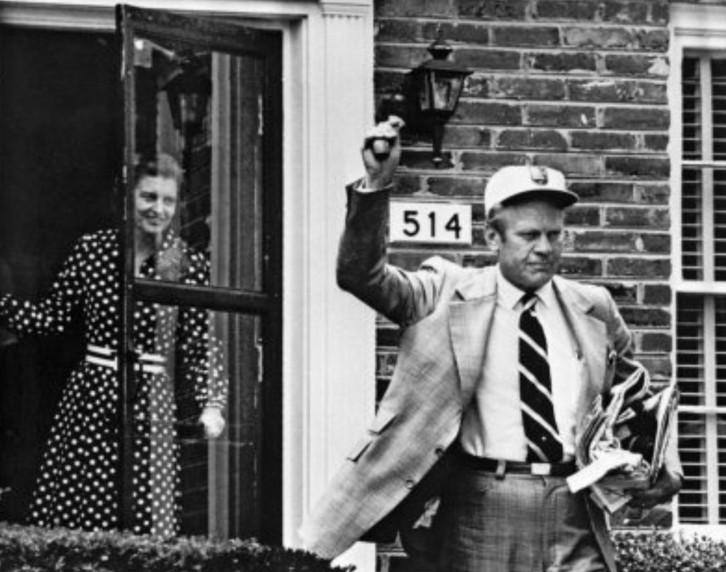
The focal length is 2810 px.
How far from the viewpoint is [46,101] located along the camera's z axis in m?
11.5

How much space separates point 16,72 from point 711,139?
9.01ft

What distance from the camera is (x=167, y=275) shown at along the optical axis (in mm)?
10133

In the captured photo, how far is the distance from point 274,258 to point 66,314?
3.00 ft

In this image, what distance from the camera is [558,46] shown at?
423 inches

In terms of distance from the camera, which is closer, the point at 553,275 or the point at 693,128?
the point at 553,275

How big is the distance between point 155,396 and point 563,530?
1.95m

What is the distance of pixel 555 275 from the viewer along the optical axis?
9438mm

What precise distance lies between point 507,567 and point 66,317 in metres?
2.72

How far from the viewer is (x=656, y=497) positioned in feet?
29.6

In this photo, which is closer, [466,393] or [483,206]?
[466,393]

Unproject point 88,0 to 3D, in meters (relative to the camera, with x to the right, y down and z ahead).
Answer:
(-1.02, -1.06, 10.44)

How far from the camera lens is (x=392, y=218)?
1044 centimetres

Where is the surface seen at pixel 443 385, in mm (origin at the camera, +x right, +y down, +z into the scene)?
(252, 314, 8859)

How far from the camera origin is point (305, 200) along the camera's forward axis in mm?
10438

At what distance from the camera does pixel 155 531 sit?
10.2 meters

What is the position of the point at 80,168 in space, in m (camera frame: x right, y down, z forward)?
(-1.17, -0.49, 11.66)

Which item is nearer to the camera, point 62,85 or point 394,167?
point 394,167

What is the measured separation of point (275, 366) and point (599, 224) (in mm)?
1354

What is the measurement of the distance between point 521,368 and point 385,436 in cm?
48

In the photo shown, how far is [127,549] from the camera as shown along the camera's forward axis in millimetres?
8914
